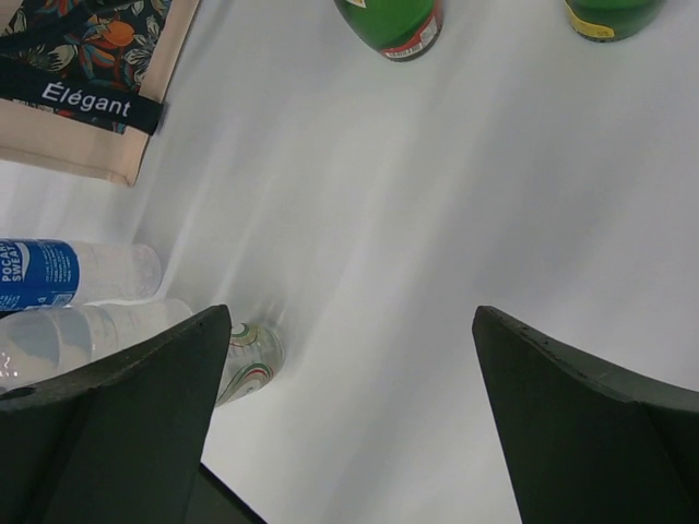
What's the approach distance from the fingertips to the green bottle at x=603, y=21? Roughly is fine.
Approx. 21 cm
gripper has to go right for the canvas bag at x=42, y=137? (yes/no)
No
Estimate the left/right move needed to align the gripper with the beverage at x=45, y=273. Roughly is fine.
Left by 27 cm
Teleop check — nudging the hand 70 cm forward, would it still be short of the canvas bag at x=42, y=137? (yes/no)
No
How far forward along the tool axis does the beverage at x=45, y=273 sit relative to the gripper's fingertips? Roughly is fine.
Approx. 15 cm
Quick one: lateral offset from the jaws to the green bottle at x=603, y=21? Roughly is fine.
Right by 16 cm
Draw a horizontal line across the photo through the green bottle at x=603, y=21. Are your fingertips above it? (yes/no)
No
